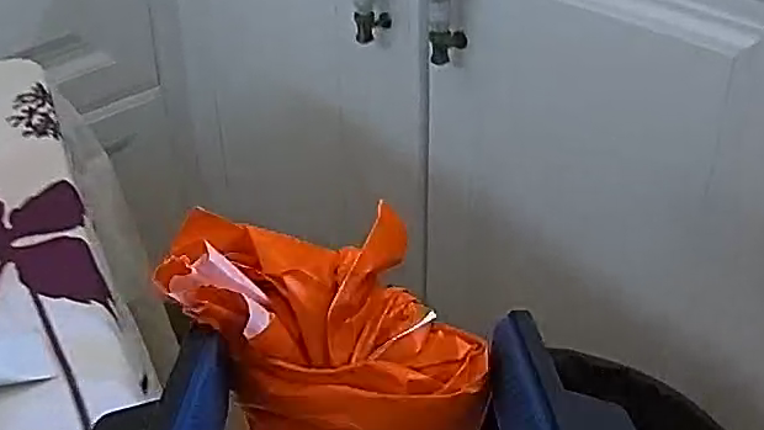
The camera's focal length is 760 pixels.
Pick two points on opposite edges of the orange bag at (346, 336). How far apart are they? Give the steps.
Physical size: about 3.3 cm
Opposite edges: (238, 400), (413, 298)
Size in the image = sqrt((413 - 238)^2 + (400 - 298)^2) = 203 px
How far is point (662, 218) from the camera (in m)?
0.47
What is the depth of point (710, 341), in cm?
46.7
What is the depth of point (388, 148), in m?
0.66
